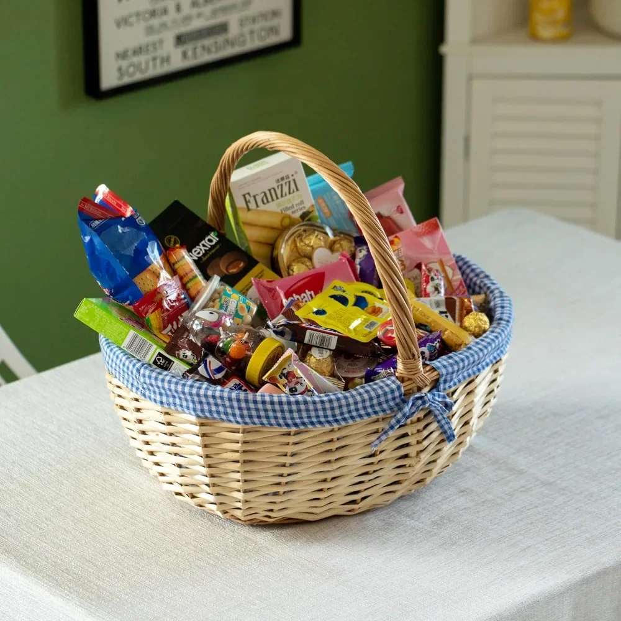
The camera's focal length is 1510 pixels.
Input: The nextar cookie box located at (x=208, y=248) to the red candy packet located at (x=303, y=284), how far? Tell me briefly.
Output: My estimate is 0.12 meters.
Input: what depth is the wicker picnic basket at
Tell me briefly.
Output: 1.50 meters, roughly.
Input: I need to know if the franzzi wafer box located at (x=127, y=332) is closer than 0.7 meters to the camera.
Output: no
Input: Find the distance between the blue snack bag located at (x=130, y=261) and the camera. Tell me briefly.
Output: The depth is 1.64 meters.
